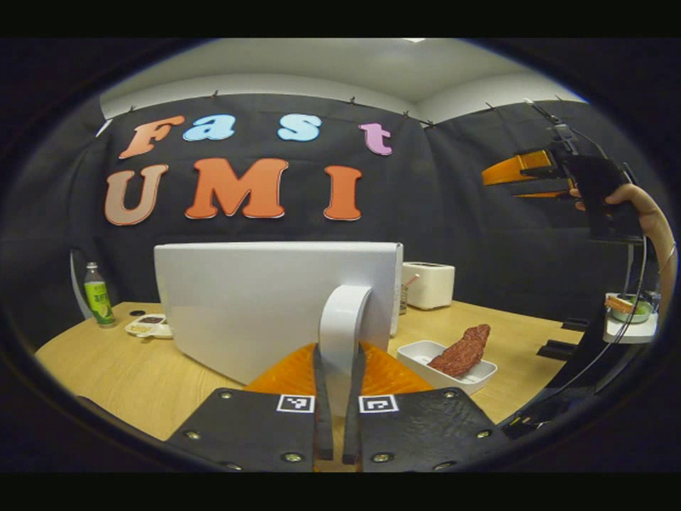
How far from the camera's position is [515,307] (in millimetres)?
791

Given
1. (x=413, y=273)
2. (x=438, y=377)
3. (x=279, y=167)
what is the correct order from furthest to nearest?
(x=279, y=167) > (x=413, y=273) > (x=438, y=377)

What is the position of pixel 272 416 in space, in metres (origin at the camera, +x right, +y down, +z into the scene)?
(-0.024, 0.065, 0.059)

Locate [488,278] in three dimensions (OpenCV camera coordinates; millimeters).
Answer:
(681, 116, 879)

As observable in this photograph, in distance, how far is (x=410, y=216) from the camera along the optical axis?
41.46 inches

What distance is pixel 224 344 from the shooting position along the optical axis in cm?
22.4

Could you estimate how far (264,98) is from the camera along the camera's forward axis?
782mm

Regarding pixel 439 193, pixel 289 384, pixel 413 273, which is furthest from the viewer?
pixel 439 193

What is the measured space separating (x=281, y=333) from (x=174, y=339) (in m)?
0.283

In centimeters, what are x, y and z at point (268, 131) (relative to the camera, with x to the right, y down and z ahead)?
(-29.8, -60.1, 79.7)

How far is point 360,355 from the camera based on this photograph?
122mm

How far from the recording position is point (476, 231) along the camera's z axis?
37.38 inches

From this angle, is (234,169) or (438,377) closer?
(438,377)

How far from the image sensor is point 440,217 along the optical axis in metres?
1.131

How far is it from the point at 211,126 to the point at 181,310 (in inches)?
35.93

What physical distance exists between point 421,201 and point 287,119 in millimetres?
783

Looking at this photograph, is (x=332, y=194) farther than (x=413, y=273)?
Yes

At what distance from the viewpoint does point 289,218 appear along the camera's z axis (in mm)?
849

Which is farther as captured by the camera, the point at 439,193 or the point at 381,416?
the point at 439,193

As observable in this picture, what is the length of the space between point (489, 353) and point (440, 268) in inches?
12.17

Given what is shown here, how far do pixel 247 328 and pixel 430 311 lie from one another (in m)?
0.554

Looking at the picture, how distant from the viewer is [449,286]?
0.612 meters

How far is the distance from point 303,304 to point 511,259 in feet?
3.350
